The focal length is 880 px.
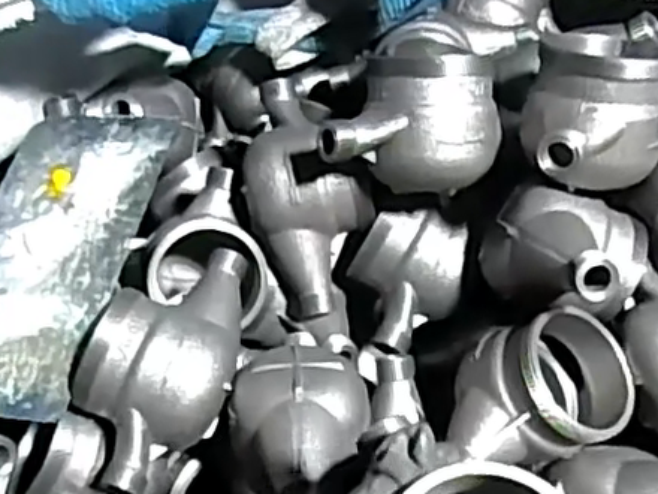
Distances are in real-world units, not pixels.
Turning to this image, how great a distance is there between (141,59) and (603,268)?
17.32 inches

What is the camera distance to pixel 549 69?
0.530 metres

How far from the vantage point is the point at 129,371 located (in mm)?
497

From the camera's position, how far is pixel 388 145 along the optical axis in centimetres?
52.5

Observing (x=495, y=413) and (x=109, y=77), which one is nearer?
(x=495, y=413)

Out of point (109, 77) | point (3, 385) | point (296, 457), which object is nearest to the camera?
point (296, 457)

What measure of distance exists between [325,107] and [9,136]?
0.245 metres

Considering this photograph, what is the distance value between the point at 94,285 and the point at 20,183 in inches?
4.78

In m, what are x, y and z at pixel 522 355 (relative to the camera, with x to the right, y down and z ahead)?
(0.110, 0.061, 0.504)

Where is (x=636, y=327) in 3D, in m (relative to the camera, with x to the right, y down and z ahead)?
(0.184, 0.048, 0.535)

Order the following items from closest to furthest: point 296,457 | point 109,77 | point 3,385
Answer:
point 296,457 < point 3,385 < point 109,77

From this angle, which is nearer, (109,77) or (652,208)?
(652,208)

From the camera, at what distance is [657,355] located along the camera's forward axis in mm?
525

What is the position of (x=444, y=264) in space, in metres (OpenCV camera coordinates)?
(0.077, 0.011, 0.586)

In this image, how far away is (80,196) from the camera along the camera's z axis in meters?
0.605

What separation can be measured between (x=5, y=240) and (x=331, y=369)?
247 mm

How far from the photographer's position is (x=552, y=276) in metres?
0.505

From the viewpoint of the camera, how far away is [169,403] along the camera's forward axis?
1.632 feet

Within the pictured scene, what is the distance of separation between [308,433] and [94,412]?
0.431 feet

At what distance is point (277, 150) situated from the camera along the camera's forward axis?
577mm

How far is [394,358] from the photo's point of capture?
22.91 inches

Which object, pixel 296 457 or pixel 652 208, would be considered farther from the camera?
pixel 652 208

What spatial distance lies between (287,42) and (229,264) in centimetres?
23.2
